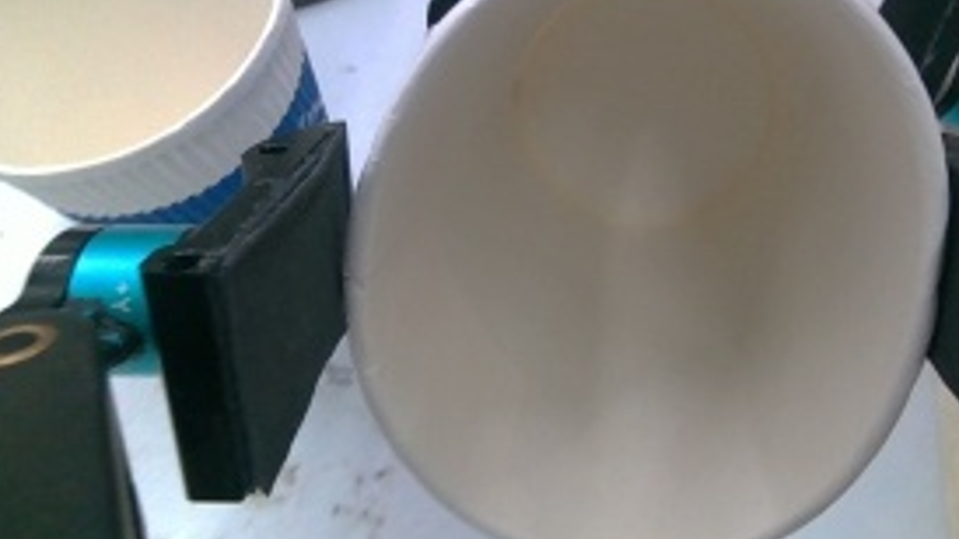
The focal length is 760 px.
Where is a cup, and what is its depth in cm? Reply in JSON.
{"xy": [649, 211], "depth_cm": 13.8}
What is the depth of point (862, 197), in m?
0.094
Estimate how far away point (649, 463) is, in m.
0.099
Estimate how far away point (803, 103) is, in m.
0.108
